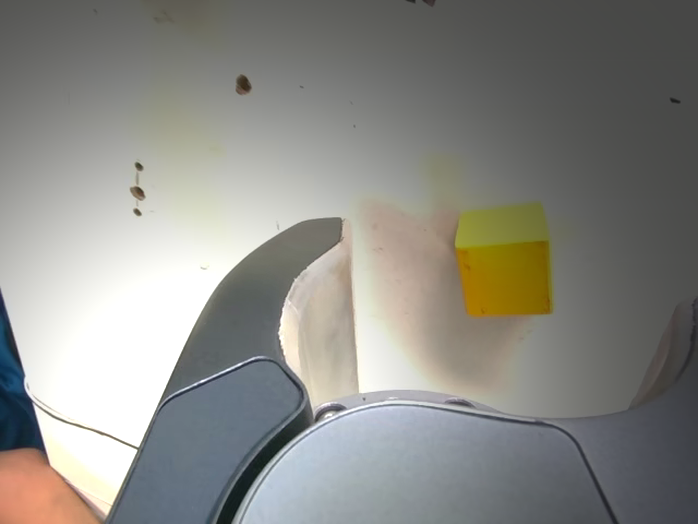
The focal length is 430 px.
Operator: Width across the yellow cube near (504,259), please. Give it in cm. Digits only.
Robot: 4.0
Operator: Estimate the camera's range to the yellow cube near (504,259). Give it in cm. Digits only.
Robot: 19.3
